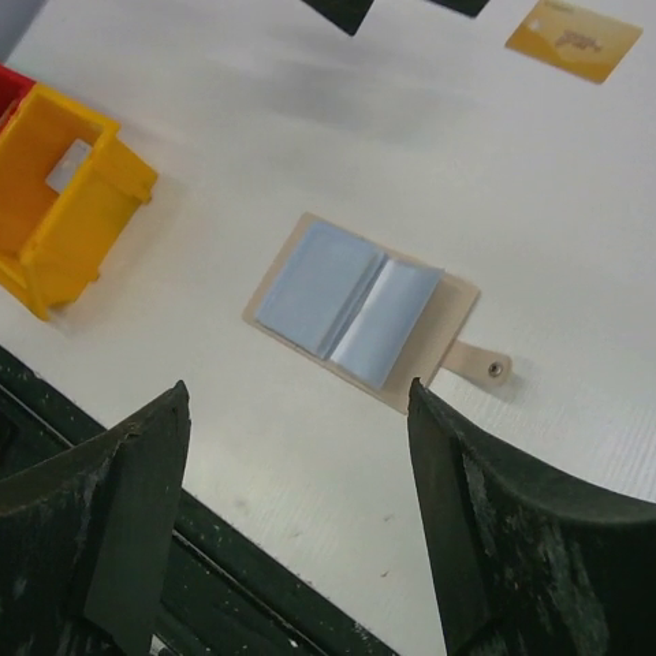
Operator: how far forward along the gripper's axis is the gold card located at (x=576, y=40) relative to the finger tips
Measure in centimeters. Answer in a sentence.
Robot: The remaining forward travel before the fingers are even with the gold card located at (x=576, y=40) is 35.7cm.
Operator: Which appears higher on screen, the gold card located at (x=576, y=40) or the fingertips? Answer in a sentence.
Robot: The gold card located at (x=576, y=40) is higher in the 2D image.
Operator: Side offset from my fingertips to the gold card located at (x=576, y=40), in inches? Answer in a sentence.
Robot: The horizontal offset in the image from the tool tip to the gold card located at (x=576, y=40) is 8.2in to the right.
